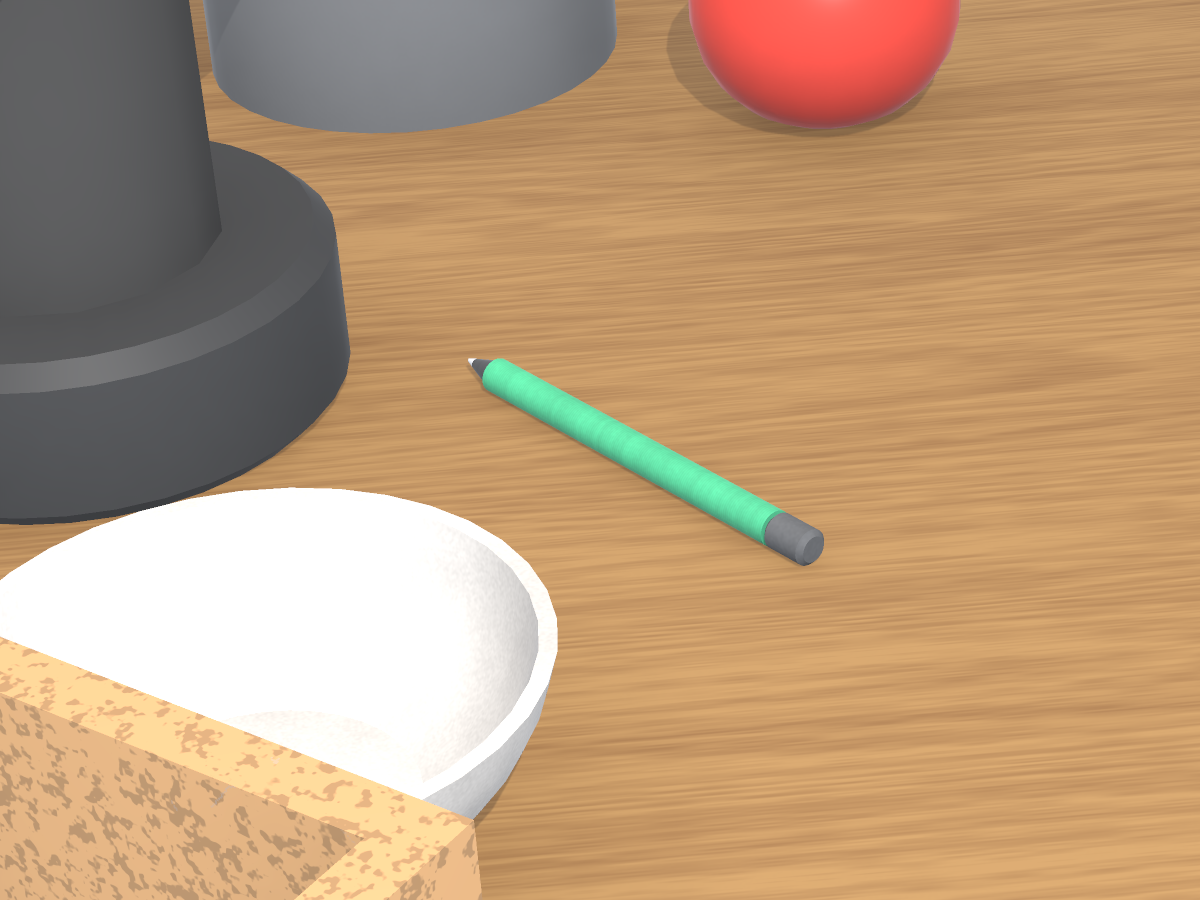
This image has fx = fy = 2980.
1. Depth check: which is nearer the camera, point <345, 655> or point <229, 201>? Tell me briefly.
Point <345, 655> is closer.
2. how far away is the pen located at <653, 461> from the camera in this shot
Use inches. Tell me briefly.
About 22.1 inches.
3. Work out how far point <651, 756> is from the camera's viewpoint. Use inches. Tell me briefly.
It's roughly 19.4 inches from the lens.
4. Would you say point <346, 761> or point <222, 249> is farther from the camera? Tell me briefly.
Point <222, 249> is farther.
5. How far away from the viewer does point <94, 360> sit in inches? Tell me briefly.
About 21.6 inches.
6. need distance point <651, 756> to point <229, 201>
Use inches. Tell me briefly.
Roughly 6.7 inches.
